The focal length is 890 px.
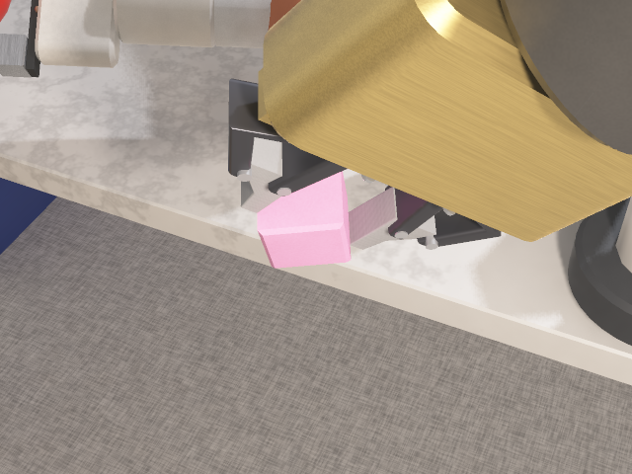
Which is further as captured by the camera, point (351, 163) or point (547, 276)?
point (547, 276)

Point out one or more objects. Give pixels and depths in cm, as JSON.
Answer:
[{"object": "block", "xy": [307, 225], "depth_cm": 28.9}]

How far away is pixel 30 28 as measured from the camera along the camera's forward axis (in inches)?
25.15

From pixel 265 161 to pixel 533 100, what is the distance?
3.43 inches

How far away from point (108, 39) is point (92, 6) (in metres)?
0.03

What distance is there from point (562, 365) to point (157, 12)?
1286 millimetres

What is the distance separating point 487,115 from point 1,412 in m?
1.59

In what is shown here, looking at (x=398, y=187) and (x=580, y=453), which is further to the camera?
(x=580, y=453)

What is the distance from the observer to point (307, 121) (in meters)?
0.23

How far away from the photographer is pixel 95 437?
5.259ft

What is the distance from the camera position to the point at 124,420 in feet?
5.34

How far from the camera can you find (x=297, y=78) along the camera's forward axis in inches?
8.76

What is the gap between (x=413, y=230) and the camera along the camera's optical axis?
302 millimetres

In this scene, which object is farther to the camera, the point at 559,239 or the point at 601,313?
the point at 559,239

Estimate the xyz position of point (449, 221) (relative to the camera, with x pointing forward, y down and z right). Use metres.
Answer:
(0.312, -0.005, 0.047)

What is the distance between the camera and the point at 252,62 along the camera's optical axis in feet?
2.72

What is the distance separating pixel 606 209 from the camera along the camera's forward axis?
628 mm

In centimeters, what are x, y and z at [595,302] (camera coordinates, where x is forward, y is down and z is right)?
(58.5, 4.3, 18.5)
